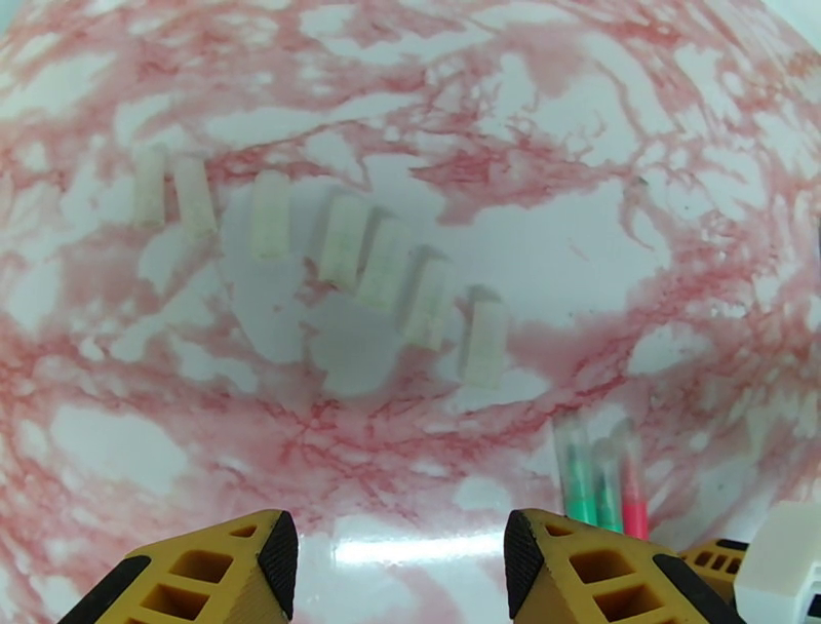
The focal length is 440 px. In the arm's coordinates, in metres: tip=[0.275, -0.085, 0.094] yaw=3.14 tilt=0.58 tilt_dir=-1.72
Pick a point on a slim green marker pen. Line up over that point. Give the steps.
Slim green marker pen: pixel (571, 434)
Spot straight below the gripper: (385, 452)
Gap right in the picture ≈ 0.087 m
Gap up in the picture ≈ 0.003 m
Picture right, in the arm's axes = (cos(yaw), sin(yaw)) = (cos(3.14), sin(3.14)) = (-1.000, 0.002)
Picture up, in the arm's axes = (-sin(yaw), cos(yaw)) = (-0.002, -1.000)
Move = gap right × picture right + gap up × picture up = 0.087 × (-1.000, 0.002) + 0.003 × (-0.002, -1.000) = (-0.087, -0.003) m
New position = tip + move = (0.275, -0.085) + (-0.087, -0.003) = (0.188, -0.088) m
Length of the move = √((-0.087)² + (-0.003)²) = 0.087 m
Lined up to begin with (within 0.02 m)? 0.087 ≥ 0.02, so no
